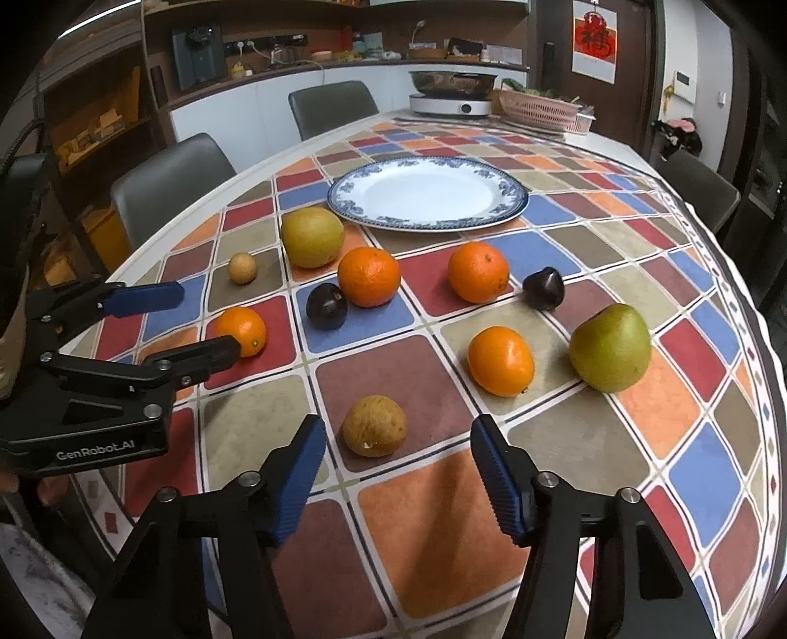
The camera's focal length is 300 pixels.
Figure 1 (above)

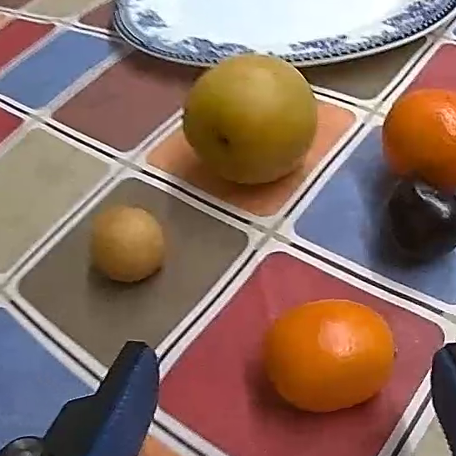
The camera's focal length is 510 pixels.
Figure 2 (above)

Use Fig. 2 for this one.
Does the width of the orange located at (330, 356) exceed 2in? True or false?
False.
